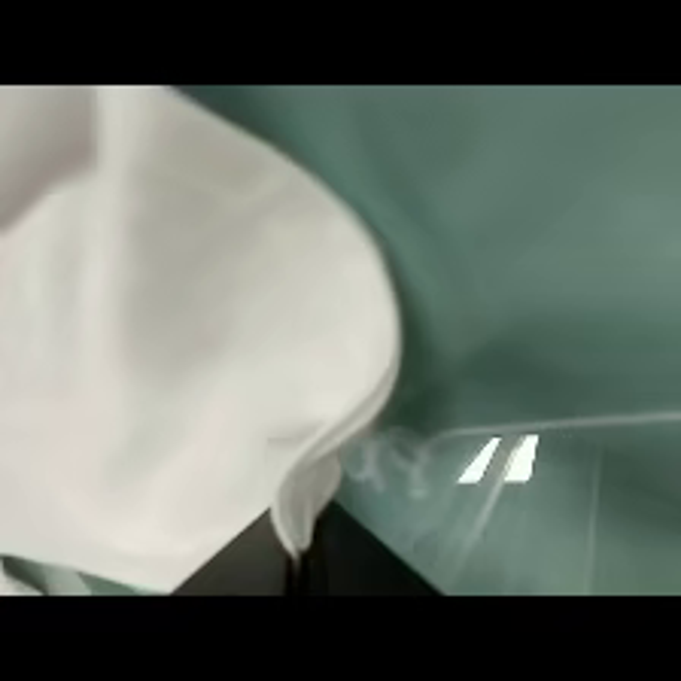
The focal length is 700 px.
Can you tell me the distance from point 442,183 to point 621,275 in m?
0.03

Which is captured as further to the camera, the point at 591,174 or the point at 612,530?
the point at 612,530

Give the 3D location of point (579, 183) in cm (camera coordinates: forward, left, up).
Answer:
(11.1, -4.5, 3.1)

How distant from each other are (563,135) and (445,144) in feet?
0.07

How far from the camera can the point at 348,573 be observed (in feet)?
0.46

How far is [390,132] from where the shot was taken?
0.13 metres

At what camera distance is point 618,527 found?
0.484 ft

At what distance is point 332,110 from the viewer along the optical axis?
13.1cm

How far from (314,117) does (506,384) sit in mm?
66

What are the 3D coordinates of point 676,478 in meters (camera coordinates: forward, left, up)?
(0.132, -0.072, -0.019)

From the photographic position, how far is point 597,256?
0.12 meters

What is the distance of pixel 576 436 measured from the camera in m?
0.14

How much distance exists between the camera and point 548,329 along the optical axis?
130mm

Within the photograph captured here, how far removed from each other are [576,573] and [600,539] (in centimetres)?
1.5

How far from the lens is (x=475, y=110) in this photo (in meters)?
0.11

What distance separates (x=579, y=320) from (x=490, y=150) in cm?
3.4

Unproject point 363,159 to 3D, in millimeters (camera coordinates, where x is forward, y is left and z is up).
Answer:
(133, -13, 42)

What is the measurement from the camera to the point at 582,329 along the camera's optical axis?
12.6 centimetres

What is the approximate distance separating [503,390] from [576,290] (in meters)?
0.03
